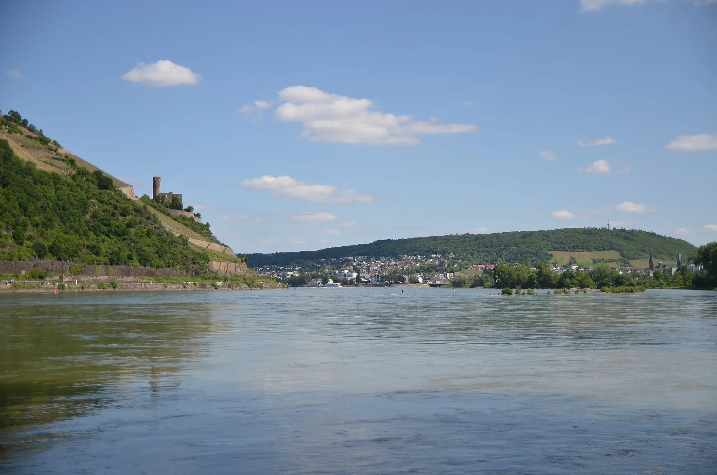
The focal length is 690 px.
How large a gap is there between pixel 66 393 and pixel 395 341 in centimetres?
1436

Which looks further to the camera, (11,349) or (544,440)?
(11,349)

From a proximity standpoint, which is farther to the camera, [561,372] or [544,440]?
[561,372]

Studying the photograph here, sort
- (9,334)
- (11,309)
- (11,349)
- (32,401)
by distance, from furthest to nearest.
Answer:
(11,309), (9,334), (11,349), (32,401)

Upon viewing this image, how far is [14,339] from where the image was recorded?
25.0 metres

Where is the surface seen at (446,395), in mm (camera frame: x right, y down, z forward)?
(1758, 3162, 13852)

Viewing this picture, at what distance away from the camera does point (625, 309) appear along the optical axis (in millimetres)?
54500

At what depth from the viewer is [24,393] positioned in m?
13.6

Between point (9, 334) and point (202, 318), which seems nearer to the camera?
point (9, 334)

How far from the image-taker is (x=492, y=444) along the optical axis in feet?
32.2

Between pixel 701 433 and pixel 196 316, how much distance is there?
34862mm

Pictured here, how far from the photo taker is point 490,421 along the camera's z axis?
11.3 meters

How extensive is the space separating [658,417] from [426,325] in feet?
78.6

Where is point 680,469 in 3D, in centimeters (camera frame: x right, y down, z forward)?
(399, 288, 856)

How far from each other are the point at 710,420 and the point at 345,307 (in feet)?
171

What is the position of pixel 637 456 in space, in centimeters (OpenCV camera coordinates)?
(372, 291, 921)

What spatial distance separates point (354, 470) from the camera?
845 centimetres

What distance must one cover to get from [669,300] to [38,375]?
75362 mm

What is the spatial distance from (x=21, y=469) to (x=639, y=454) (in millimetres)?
7954

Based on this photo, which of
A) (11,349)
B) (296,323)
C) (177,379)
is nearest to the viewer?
(177,379)

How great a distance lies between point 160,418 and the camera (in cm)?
1141

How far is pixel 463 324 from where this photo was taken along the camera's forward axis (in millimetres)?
36938

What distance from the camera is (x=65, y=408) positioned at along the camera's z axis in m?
12.2
